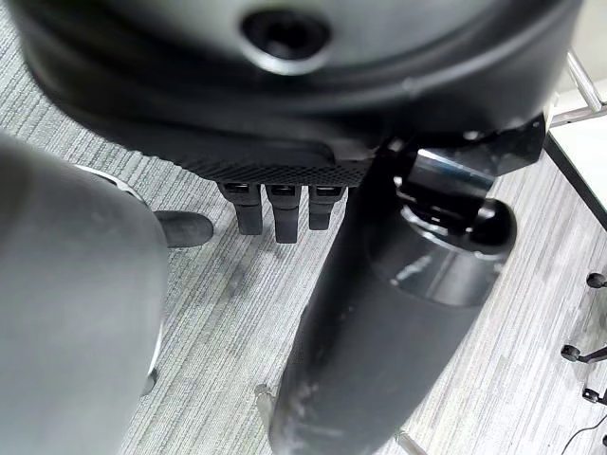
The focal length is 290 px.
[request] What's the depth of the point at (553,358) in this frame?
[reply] The depth is 1100 mm.
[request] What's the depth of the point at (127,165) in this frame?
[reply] The depth is 531 mm.
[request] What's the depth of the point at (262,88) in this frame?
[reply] The depth is 53 mm.
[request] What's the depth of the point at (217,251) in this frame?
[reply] The depth is 596 mm.
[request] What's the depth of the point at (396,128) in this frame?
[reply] The depth is 59 mm.
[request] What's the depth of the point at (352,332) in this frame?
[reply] The depth is 69 mm.
